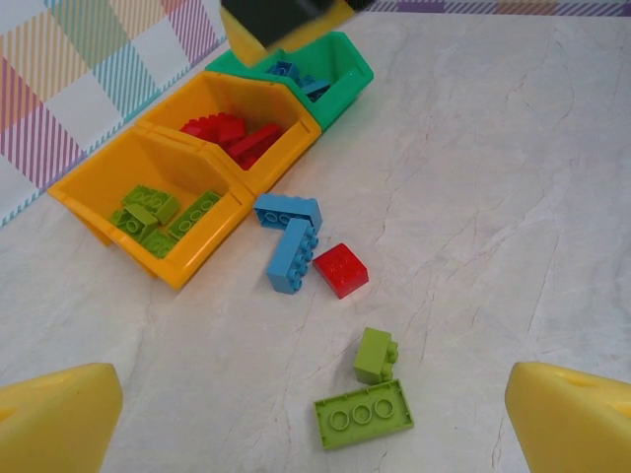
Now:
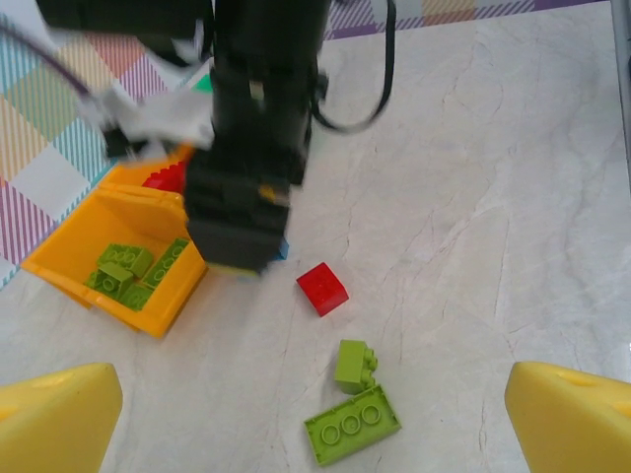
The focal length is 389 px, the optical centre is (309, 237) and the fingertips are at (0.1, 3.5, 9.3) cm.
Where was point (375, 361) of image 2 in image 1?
[396, 355]
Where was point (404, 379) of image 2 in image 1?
[423, 379]
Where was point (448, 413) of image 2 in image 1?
[463, 422]
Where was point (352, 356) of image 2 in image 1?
[375, 345]
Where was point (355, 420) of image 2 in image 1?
[366, 410]
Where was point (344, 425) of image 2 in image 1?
[355, 413]
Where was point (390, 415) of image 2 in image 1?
[405, 412]
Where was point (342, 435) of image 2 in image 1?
[351, 422]
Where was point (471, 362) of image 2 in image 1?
[496, 375]
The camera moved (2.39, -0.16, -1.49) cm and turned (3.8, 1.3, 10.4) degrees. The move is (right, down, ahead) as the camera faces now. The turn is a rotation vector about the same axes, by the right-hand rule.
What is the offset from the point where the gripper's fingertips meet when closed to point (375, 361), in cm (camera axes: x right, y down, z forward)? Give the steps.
Same point in image 1: (396, 355)
Lens distortion: small
Corrected for the turn = (396, 355) rotated by (-3.8, -1.3, -10.4) degrees = (411, 366)
Shift in x = 411 - 375 = 36 px
Pixels from centre = 411 - 309 = 102 px
Depth = (focal length × move right - pixels from centre × move ahead) / shift = (389 × 2.39 - 102 × (-1.49)) / 36 = (929.71 - (-151.98)) / 36 = 1081.69 / 36 = 30.0 cm
Right of the camera = (x - centre x) × depth / focal length = (375 - 309) × 30.0 / 389 = 5.1 cm
Down from the camera = (y - centre y) × depth / focal length = (361 - 237) × 30.0 / 389 = 9.6 cm
From the fingertips = (right, down, depth) - fingertips = (5.1, 9.6, 30.0) - (0.1, 3.5, 9.3) = (5.0, 6.1, 20.7) cm
Is that point where the fingertips would close? no
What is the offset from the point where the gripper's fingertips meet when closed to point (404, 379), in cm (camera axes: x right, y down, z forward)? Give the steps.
Same point in image 1: (423, 379)
Lens distortion: small
Corrected for the turn = (423, 379) rotated by (-3.8, -1.3, -10.4) degrees = (443, 385)
Shift in x = 443 - 404 = 39 px
Pixels from centre = 443 - 309 = 134 px
Depth = (focal length × move right - pixels from centre × move ahead) / shift = (389 × 2.39 - 134 × (-1.49)) / 39 = (929.71 - (-199.66)) / 39 = 1129.37 / 39 = 29.0 cm
Right of the camera = (x - centre x) × depth / focal length = (404 - 309) × 29.0 / 389 = 7.1 cm
Down from the camera = (y - centre y) × depth / focal length = (379 - 237) × 29.0 / 389 = 10.6 cm
From the fingertips = (right, down, depth) - fingertips = (7.1, 10.6, 29.0) - (0.1, 3.5, 9.3) = (7.0, 7.1, 19.7) cm
Is that point where the fingertips would close? no
